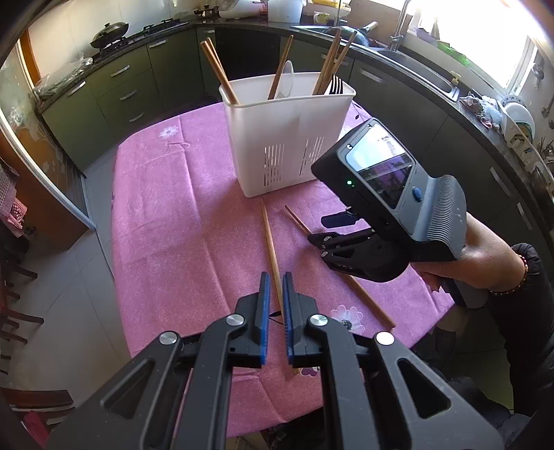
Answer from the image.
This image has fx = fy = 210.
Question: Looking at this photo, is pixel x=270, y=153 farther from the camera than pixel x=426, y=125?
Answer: no

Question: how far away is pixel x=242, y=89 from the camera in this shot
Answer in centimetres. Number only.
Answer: 20.3

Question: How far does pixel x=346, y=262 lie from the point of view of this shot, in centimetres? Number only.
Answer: 17.5

